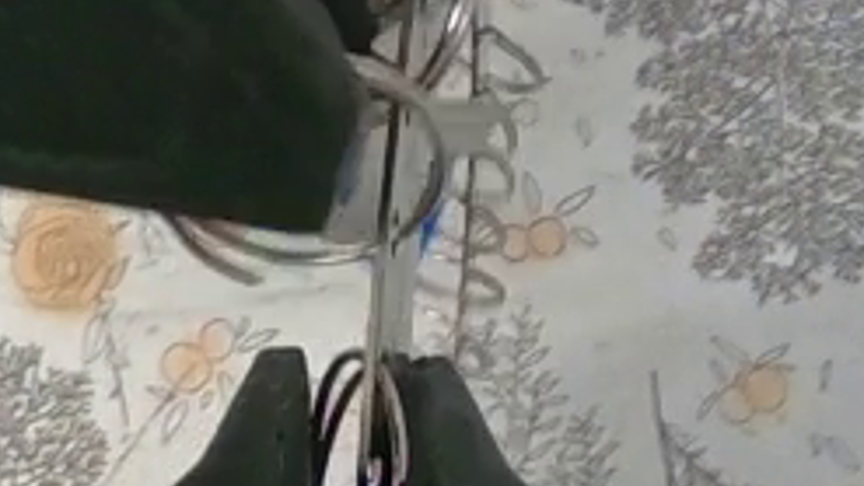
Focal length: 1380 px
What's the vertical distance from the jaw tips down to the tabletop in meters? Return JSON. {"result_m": 0.172}
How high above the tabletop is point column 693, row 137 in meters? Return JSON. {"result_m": 0.000}
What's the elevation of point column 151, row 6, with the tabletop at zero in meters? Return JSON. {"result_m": 0.250}
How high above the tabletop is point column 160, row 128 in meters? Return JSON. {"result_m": 0.245}
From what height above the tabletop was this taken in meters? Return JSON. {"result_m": 0.320}
